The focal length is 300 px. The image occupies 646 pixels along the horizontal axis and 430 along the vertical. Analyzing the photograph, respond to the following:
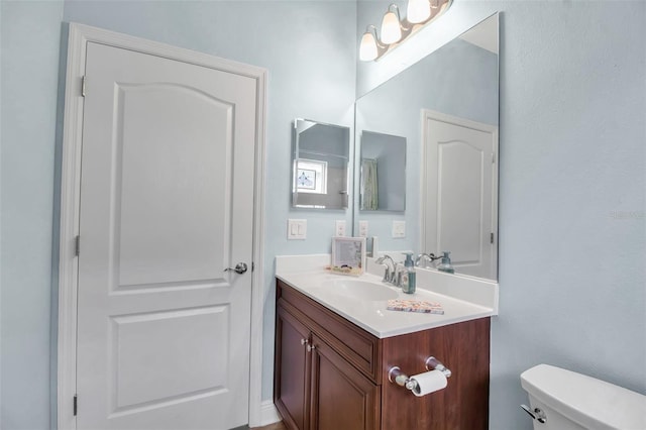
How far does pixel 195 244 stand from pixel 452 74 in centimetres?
149

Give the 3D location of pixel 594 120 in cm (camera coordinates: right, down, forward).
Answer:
(80, -28, 88)

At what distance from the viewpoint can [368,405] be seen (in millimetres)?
970

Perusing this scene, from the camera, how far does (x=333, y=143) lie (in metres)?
1.95

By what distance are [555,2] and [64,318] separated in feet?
7.41

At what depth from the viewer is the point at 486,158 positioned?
119 centimetres

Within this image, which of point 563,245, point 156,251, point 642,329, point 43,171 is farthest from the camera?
point 156,251

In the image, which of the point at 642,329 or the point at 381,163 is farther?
the point at 381,163

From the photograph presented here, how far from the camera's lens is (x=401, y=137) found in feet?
5.47

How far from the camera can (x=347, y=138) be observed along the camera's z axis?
201 centimetres

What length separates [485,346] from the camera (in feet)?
3.74

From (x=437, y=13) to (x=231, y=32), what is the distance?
109 centimetres

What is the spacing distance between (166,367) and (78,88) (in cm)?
139

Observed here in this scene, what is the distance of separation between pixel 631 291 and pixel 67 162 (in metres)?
2.08

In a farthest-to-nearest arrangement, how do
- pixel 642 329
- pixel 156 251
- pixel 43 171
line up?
pixel 156 251, pixel 43 171, pixel 642 329

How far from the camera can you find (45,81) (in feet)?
4.00

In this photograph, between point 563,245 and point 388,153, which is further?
point 388,153

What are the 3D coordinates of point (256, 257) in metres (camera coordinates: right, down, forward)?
(-0.38, 0.25, 1.71)

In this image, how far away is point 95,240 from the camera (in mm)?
1390

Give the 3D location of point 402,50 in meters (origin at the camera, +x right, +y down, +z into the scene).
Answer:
(0.43, -0.90, 1.64)

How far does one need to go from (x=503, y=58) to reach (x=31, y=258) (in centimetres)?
197

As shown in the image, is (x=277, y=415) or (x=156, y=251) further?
(x=277, y=415)

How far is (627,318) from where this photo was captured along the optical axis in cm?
81
